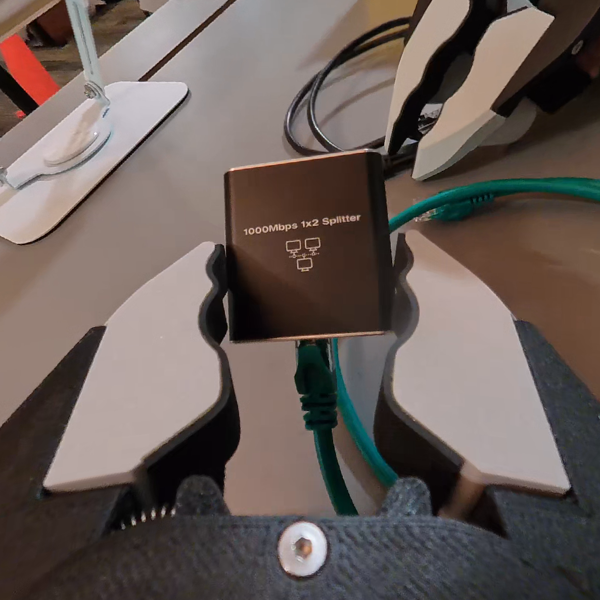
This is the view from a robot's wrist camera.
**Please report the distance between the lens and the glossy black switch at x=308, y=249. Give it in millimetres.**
Maybe 124 mm.

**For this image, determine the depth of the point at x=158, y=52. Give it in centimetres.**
50 cm, roughly.

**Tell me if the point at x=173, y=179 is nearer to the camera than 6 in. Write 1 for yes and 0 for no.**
0

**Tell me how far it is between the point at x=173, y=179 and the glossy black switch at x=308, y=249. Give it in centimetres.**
Estimated: 24 cm.

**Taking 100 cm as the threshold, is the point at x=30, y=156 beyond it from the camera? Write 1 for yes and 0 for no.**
0

